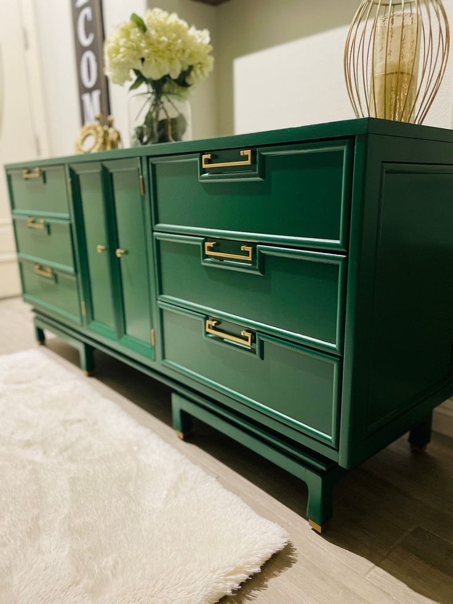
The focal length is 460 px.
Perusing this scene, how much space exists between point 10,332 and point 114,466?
152 centimetres

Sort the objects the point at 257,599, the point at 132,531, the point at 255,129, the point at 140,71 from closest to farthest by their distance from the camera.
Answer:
the point at 257,599
the point at 132,531
the point at 140,71
the point at 255,129

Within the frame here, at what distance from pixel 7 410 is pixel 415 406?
1.32 meters

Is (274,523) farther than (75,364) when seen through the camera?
No

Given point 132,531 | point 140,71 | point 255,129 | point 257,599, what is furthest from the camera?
point 255,129

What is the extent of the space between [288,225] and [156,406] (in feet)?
3.08

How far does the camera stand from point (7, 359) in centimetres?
208

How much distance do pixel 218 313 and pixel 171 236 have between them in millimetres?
274

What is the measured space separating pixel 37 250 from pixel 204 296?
3.86 feet

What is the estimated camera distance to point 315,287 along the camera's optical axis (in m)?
0.96

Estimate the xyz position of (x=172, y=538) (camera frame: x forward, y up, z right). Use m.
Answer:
(1.01, -0.51, -0.12)

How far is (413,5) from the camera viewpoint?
3.85 ft

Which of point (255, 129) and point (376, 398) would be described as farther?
point (255, 129)

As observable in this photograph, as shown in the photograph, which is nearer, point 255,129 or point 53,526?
point 53,526

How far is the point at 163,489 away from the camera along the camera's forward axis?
3.84ft

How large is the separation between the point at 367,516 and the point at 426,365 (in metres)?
0.39

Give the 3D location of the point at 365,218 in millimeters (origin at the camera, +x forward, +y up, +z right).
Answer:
(848, 152, 254)

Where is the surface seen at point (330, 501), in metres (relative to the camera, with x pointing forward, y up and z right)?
(1.04, -0.45, 0.23)

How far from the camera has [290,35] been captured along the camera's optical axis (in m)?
1.63

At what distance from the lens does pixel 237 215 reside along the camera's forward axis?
43.0 inches

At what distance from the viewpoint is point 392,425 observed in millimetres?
1082

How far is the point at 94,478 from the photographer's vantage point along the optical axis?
1.23 meters

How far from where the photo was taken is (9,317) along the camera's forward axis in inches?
110
